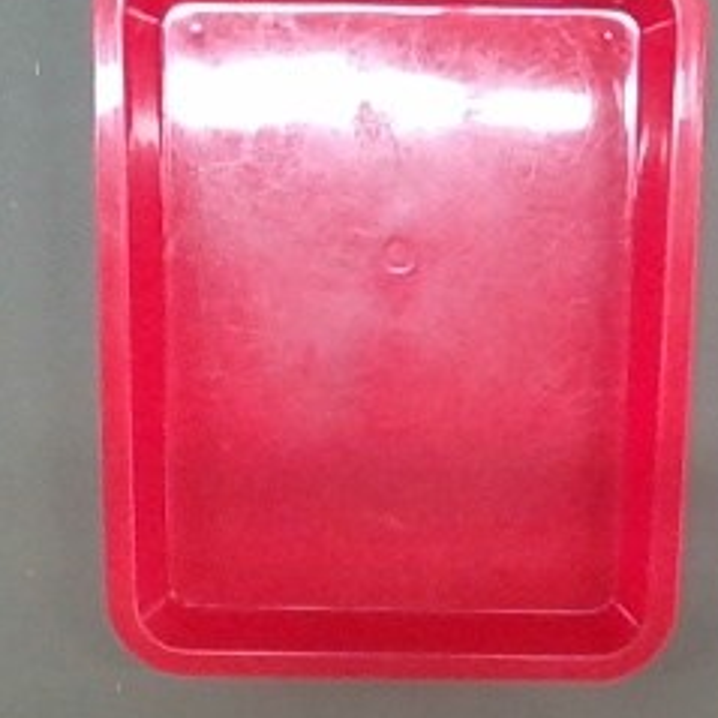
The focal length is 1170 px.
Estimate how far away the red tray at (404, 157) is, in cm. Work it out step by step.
Physical size ≈ 26.5 cm
Opposite edges: (100, 304), (692, 304)
Size in the image = 692 − 100 = 592 px
Depth = focal length × physical size ÷ size in the image = 1170 × 26.5 ÷ 592 = 52.4 cm
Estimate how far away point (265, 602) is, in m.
0.567
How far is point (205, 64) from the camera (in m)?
0.528
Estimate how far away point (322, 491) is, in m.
0.560
